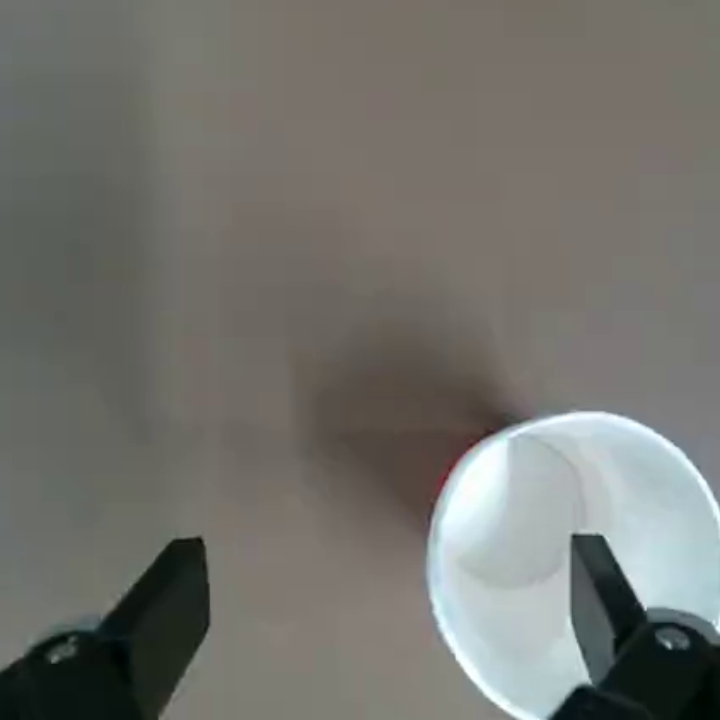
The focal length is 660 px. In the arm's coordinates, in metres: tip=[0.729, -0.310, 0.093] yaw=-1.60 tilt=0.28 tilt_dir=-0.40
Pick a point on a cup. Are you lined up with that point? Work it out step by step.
Cup: pixel (548, 480)
Where the gripper would land: (385, 500)
Gap right in the picture ≈ 0.058 m
Gap up in the picture ≈ 0.006 m
Picture right, in the arm's axes = (cos(yaw), sin(yaw)) = (cos(-1.60), sin(-1.60)) = (-0.029, -1.000)
Picture up, in the arm's axes = (-sin(yaw), cos(yaw)) = (1.000, -0.029)
Move = gap right × picture right + gap up × picture up = 0.058 × (-0.029, -1.000) + 0.006 × (1.000, -0.029) = (0.004, -0.058) m
Goal = tip + move = (0.729, -0.310) + (0.004, -0.058) = (0.733, -0.368) m
Distance to move = √(0.004² + (-0.058)²) = 0.058 m
Lined up (within 0.02 m)? 0.058 ≥ 0.02, so no
